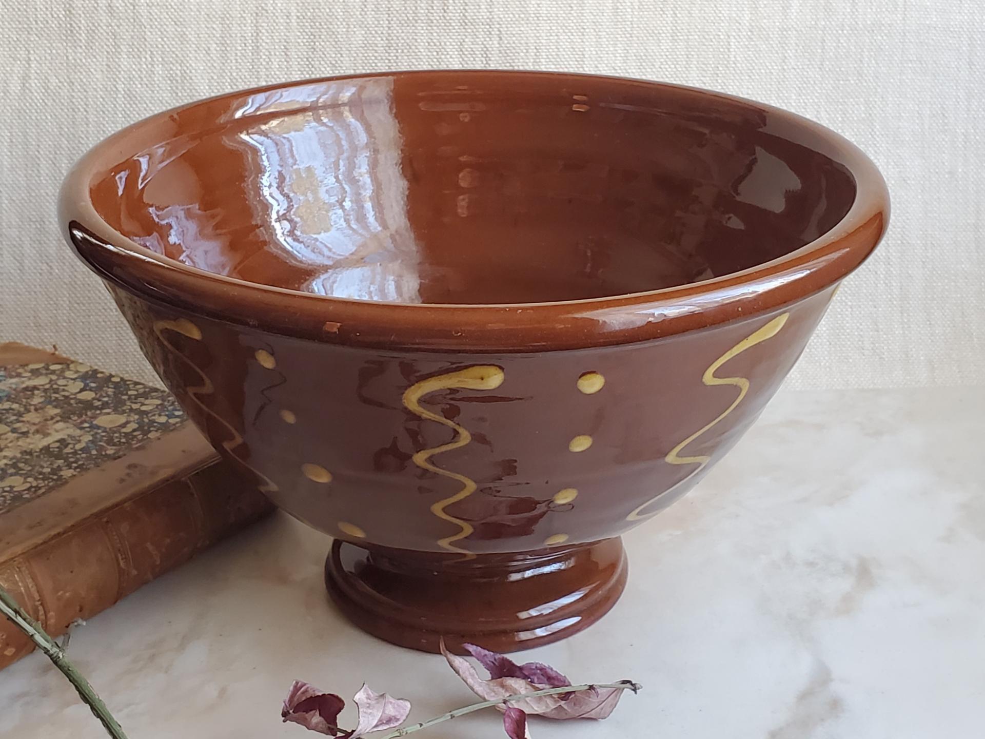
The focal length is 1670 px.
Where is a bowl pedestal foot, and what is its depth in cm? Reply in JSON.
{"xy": [476, 594], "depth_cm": 58.2}
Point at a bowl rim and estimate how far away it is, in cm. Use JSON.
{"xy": [484, 317], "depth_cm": 45.9}
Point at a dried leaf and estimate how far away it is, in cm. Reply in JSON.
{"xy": [522, 685], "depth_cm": 54.4}
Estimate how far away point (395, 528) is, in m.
0.532
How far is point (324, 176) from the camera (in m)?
0.685
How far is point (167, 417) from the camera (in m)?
0.674
